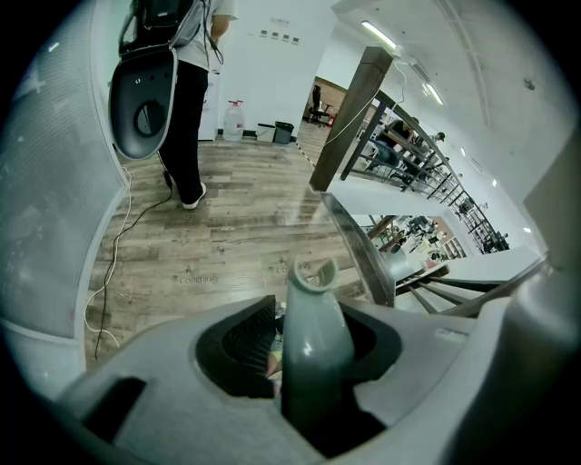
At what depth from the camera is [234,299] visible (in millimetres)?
646

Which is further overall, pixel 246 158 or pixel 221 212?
pixel 246 158

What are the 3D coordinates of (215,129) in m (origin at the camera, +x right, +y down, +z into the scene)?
(-1.136, -1.461, 1.541)

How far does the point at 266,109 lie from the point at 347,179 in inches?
62.99

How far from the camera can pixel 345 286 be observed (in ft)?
2.81

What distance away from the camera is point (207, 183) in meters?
1.08

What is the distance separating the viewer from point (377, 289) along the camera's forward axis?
88.9cm

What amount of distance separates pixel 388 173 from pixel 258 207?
3.03 meters

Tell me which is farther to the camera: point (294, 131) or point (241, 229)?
point (294, 131)

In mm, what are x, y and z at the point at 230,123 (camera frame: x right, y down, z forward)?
(-896, -1502, 1510)

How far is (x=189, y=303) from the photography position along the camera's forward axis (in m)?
0.56

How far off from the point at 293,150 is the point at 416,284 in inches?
149.67

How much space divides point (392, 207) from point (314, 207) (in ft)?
6.33

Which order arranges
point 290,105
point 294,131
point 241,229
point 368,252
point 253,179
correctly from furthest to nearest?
point 294,131
point 290,105
point 253,179
point 368,252
point 241,229

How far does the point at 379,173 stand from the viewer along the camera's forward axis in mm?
2624

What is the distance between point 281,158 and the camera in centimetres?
168.5

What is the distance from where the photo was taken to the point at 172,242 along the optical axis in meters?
0.71

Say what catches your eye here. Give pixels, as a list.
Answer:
- grey-green dustpan handle (313, 332)
